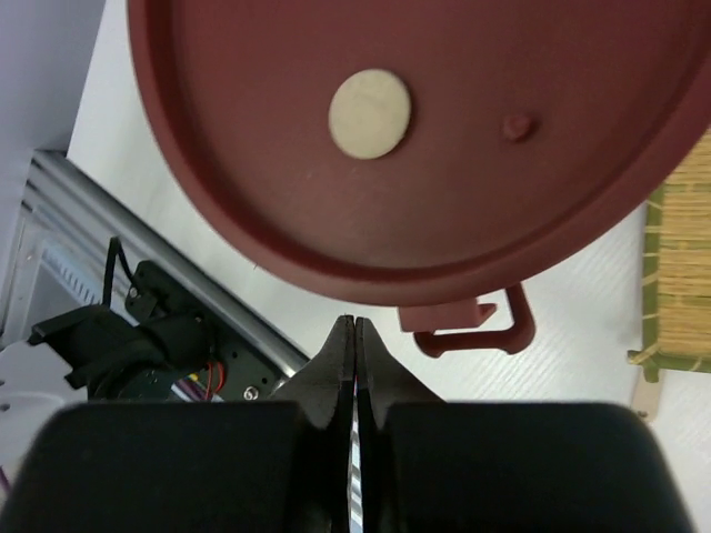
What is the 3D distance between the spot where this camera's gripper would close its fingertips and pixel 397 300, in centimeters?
4.8

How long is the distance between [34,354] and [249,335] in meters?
0.168

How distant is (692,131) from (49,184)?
61.7 centimetres

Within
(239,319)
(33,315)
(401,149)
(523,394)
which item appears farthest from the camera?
(33,315)

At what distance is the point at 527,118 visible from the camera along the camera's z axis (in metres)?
0.092

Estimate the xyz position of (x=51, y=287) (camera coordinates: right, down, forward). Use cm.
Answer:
(-39.1, 2.0, 54.6)

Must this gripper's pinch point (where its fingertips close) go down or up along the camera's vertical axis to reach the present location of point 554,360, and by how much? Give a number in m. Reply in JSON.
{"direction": "down", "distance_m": 0.045}

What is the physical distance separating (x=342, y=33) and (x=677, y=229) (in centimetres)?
25.7

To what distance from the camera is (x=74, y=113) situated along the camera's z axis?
52.4 centimetres

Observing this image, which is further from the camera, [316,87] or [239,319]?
[239,319]

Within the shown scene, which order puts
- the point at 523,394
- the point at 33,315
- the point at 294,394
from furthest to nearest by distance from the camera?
1. the point at 33,315
2. the point at 523,394
3. the point at 294,394

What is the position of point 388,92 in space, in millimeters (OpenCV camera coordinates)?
(7, -42, 101)

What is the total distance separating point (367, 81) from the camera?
103 mm

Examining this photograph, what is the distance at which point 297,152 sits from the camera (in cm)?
11.6

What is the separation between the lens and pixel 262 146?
120 millimetres

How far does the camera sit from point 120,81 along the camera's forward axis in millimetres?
444

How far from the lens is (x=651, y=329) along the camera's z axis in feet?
0.881

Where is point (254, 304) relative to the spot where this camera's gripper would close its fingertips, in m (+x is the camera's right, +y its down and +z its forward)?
(-0.098, 0.013, 0.266)

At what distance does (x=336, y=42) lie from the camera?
0.108 m

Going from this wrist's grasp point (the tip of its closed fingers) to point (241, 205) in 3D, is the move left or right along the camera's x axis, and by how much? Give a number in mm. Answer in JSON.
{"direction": "left", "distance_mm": 32}

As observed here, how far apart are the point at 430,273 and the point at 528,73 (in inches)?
1.89

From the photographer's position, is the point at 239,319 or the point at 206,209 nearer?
the point at 206,209

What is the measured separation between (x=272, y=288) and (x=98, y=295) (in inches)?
9.77

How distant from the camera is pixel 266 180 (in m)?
0.121

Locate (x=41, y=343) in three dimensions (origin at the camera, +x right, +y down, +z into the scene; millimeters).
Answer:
(-226, 51, 306)

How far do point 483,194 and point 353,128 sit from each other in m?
0.035

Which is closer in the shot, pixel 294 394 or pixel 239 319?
pixel 294 394
